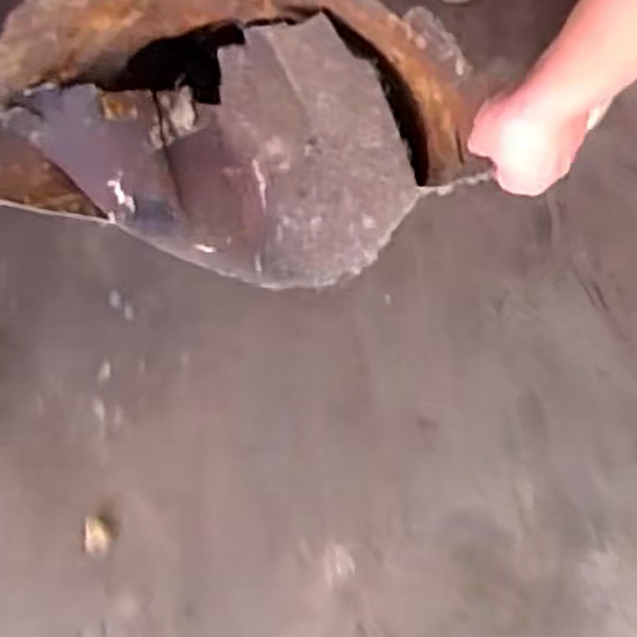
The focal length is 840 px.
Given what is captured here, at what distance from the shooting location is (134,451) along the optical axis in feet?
3.539

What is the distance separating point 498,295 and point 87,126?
1.726ft

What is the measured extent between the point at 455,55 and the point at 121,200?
1.053 ft

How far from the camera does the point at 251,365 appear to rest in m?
1.065

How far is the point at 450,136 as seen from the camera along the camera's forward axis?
678 millimetres

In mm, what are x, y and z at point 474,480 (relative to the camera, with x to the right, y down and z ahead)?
(189, 192, 998)

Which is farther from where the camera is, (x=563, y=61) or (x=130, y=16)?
(x=130, y=16)

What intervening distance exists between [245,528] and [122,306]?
12.33 inches

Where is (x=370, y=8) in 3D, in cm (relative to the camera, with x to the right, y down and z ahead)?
(3.9, -22.8, 61.1)

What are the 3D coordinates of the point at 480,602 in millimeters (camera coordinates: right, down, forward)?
(191, 327, 976)

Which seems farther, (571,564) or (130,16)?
(571,564)

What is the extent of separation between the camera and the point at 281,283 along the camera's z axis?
832mm

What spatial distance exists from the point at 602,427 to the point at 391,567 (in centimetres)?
29.7

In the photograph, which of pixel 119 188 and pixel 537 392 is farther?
pixel 537 392

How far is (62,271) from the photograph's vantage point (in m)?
1.124

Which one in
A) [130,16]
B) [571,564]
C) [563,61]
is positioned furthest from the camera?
[571,564]

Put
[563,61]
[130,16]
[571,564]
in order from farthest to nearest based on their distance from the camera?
[571,564] > [130,16] > [563,61]

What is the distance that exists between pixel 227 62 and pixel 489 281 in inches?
16.65

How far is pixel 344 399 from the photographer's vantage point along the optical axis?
41.11 inches

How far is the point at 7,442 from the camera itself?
43.01 inches

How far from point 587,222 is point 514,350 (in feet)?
0.622

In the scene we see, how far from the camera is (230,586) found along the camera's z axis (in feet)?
3.343

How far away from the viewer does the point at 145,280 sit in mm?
1097
